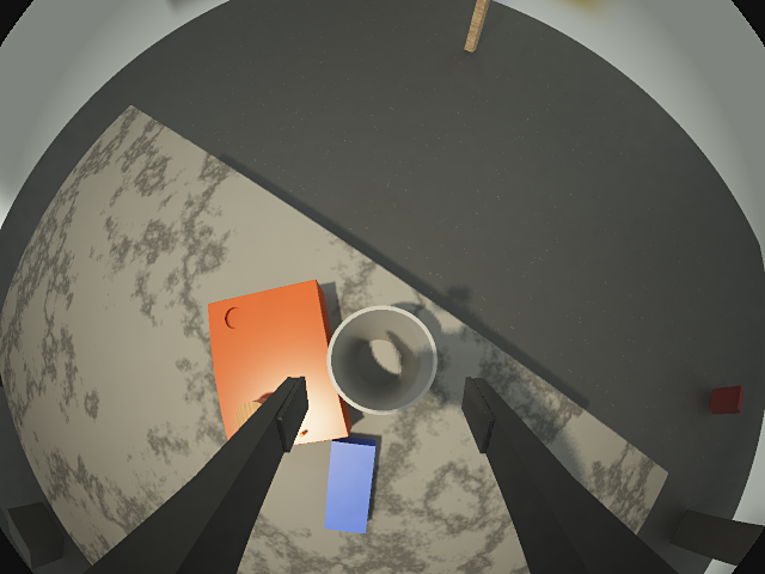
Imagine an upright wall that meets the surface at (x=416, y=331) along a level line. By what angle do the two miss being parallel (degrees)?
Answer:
7 degrees
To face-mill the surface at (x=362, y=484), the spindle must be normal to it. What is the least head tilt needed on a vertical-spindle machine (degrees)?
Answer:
0 degrees
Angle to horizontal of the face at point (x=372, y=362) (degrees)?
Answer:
0 degrees
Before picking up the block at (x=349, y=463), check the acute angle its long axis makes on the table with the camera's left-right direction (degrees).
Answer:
84 degrees
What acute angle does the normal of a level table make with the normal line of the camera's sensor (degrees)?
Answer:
17 degrees
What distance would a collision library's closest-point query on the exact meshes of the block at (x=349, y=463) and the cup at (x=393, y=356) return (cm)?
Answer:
5 cm
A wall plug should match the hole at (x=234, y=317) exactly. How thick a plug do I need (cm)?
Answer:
2 cm
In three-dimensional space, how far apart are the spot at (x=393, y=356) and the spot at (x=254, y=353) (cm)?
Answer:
15 cm
